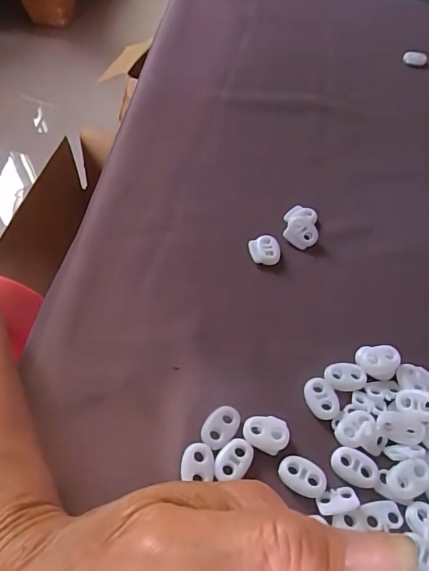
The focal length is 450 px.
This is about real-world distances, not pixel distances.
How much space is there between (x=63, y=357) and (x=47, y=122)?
79.74 inches

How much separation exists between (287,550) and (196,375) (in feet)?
0.49

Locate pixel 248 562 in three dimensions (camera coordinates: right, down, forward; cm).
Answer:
(0.8, 6.2, 10.1)

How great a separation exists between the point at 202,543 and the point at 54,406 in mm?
151

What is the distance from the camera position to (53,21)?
1.53 m

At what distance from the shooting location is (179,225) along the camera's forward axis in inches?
12.45

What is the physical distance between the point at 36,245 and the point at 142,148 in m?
0.34

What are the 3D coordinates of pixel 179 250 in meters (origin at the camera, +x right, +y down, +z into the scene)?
(-0.023, -0.023, 0.301)

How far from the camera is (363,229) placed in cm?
31.5

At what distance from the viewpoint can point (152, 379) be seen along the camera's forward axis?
0.24 metres

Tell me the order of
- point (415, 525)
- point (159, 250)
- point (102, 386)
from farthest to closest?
point (159, 250) → point (102, 386) → point (415, 525)

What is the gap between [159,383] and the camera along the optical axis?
24.2cm

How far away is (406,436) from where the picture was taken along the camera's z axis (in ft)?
0.73

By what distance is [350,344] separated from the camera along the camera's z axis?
0.827 ft

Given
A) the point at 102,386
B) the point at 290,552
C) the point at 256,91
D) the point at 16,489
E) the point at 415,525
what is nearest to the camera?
the point at 290,552

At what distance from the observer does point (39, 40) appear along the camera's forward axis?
61.24 inches

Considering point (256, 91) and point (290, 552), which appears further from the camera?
point (256, 91)

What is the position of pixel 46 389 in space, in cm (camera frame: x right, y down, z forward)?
(-8.7, 5.4, 23.5)

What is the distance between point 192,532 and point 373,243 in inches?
9.72

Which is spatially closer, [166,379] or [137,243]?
[166,379]

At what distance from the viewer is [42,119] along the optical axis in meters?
2.04

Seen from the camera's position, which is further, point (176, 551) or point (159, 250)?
point (159, 250)
